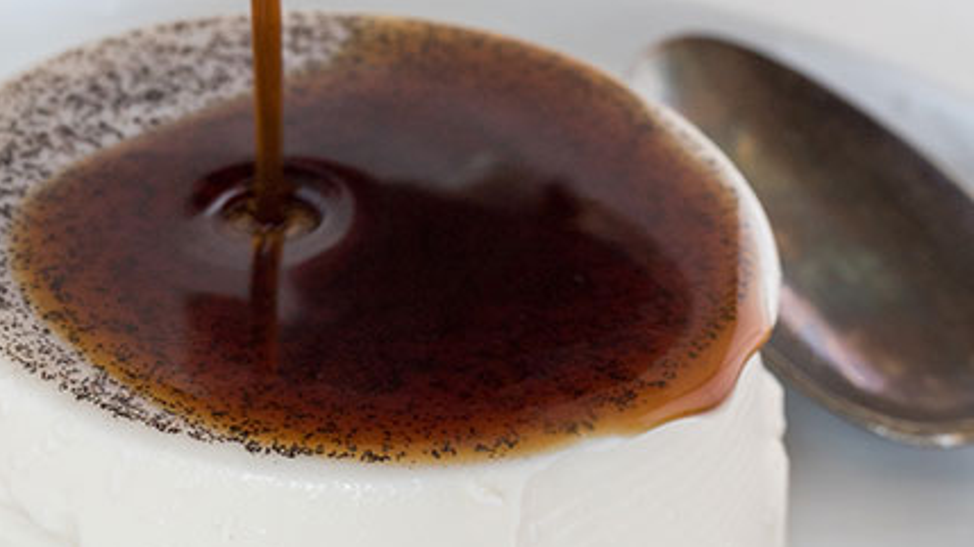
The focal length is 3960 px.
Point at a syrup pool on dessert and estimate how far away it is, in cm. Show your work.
Pixel: (409, 255)
Endpoints: (14, 255), (750, 255)
Span in pixels = 750 − 14 = 736 px
Real span ≈ 6.1 cm
Distance = focal length × real span / span in pixels = 3960 × 6.1 / 736 = 32.8 cm
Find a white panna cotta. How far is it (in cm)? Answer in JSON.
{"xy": [368, 523], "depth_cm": 30.6}
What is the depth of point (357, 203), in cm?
33.4
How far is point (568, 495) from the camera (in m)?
0.311
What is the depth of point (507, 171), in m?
0.340
